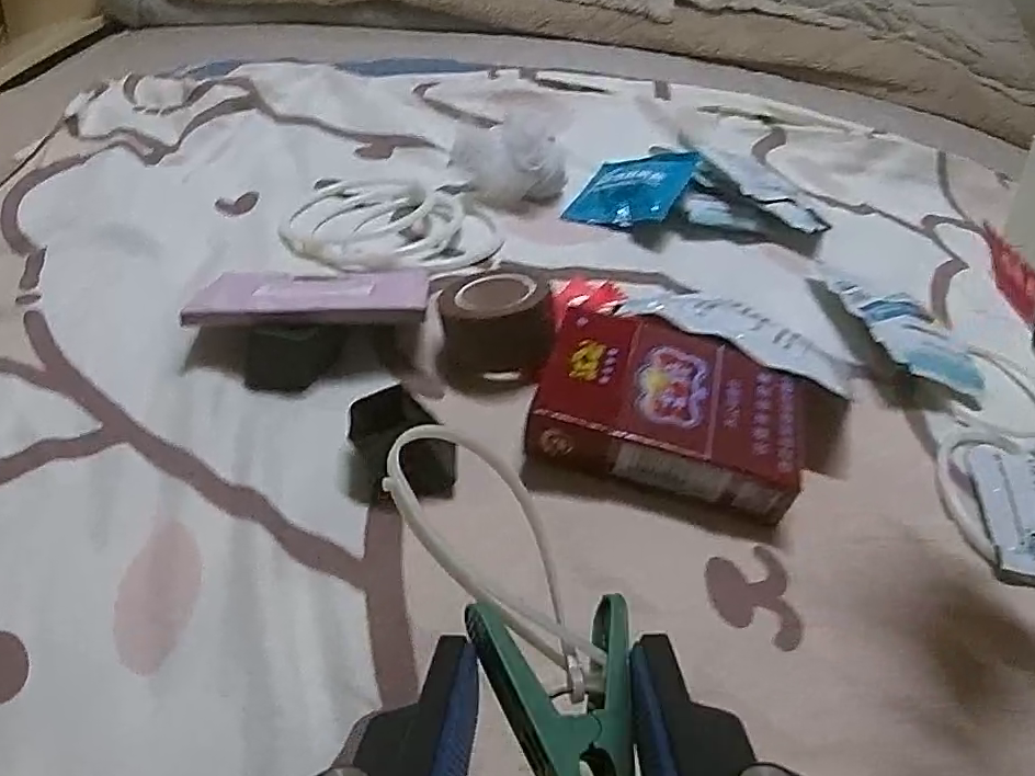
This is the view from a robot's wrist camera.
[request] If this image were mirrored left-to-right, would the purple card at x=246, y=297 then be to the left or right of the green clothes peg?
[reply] right
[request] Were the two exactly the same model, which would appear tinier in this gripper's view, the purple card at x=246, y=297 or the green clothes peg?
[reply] the purple card
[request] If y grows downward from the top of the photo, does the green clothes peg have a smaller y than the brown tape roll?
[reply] no
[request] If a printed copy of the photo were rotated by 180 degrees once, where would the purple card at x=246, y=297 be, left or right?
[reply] right
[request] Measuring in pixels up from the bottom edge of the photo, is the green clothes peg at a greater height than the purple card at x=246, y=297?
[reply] no
